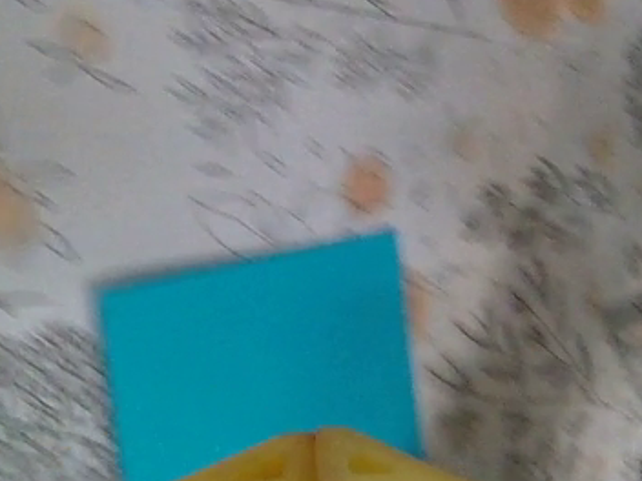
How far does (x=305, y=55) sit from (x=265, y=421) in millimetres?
98

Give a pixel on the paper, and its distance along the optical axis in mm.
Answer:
[258, 352], 182 mm

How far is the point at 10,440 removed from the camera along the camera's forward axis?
143 mm

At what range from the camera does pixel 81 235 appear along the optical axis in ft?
0.50

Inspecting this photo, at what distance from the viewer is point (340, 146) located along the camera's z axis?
202 mm

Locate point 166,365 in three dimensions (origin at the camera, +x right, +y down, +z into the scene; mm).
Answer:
(-36, 29, 165)

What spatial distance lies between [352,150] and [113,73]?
0.245ft

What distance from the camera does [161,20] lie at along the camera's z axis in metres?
0.17

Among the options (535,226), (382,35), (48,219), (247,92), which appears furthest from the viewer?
(535,226)

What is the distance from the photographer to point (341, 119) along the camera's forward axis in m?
0.20

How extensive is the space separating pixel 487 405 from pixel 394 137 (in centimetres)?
9.8

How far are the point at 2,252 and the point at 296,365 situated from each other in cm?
8.1

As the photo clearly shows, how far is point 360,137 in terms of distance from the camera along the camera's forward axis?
0.680ft

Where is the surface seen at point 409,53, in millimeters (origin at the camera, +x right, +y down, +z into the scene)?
(28, -59, 221)

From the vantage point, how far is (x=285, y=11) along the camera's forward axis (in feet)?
0.62

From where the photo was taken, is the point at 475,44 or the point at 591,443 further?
the point at 591,443

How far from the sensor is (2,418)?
0.14 meters

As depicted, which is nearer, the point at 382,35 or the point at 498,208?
the point at 382,35
